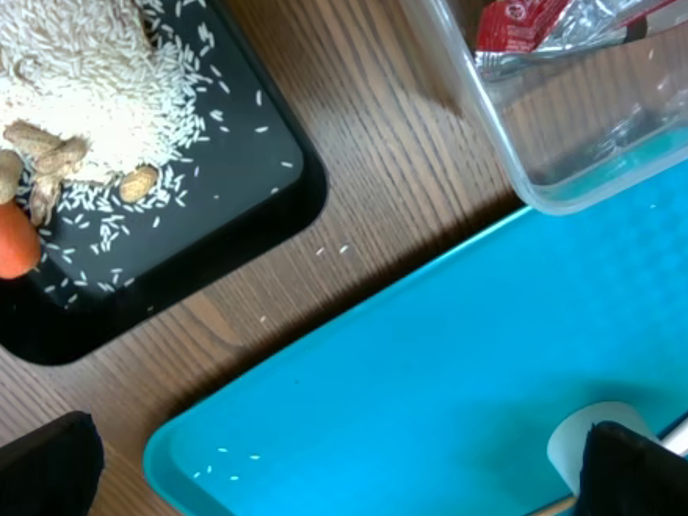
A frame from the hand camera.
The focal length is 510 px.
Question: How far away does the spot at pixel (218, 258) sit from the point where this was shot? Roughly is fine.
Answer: 28 centimetres

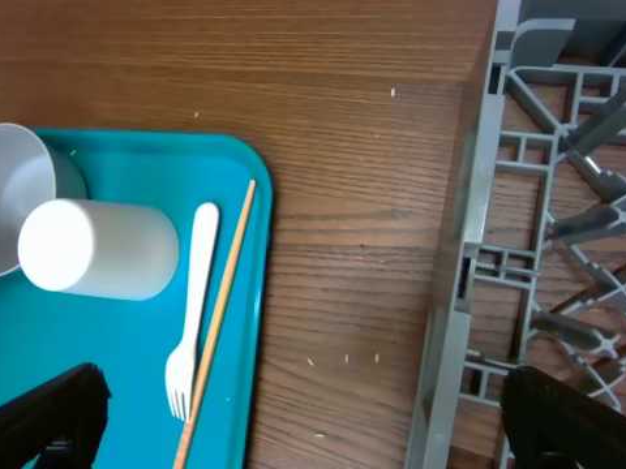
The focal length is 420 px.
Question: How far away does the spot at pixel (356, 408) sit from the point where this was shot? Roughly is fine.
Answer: 28 centimetres

